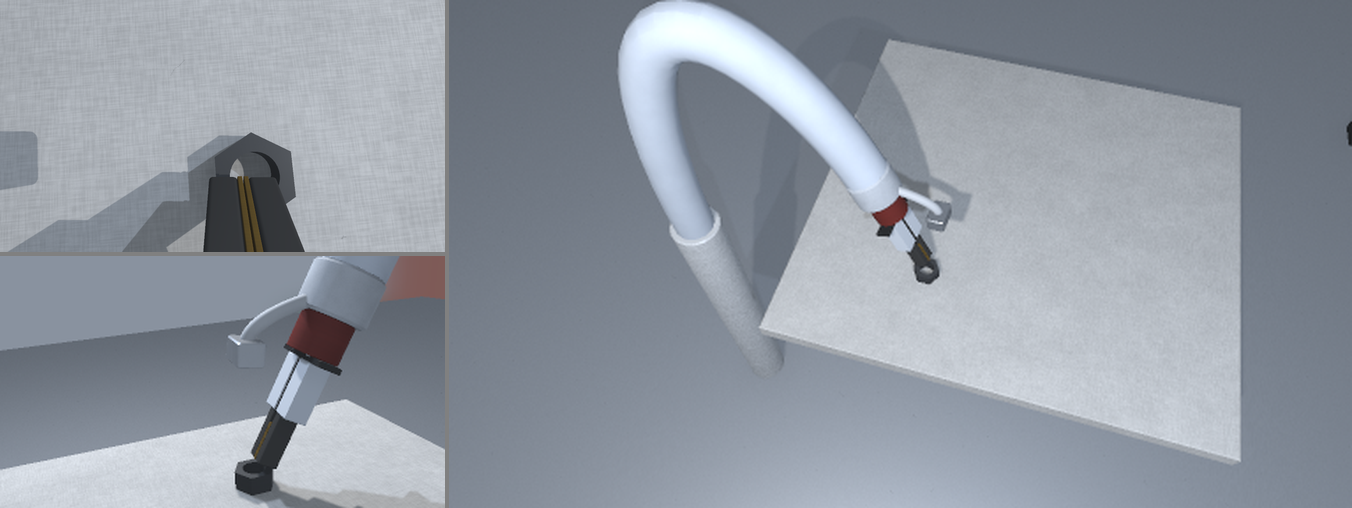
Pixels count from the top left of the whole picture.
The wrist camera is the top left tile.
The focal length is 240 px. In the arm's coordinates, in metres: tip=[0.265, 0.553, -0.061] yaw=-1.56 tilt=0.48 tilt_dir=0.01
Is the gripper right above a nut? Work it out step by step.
Nut: pixel (273, 159)
Where the gripper would land: (236, 187)
Offset right in the picture ~ 0.017 m
Offset up in the picture ~ 0.016 m
Picture right, in the arm's axes = (cos(yaw), sin(yaw)) = (cos(-1.56), sin(-1.56)) = (0.011, -1.000)
Picture up, in the arm's axes = (-sin(yaw), cos(yaw)) = (1.000, 0.011)
Move = offset right * picture right + offset up * picture up = 0.017 * (0.011, -1.000) + 0.016 * (1.000, 0.011) = (0.016, -0.017) m
Goal = tip + move = (0.265, 0.553) + (0.016, -0.017) = (0.281, 0.536) m
Distance to move = sqrt(0.016**2 + (-0.017)**2) = 0.023 m
Lined up (within 0.02 m)? 0.023 >= 0.02, so no
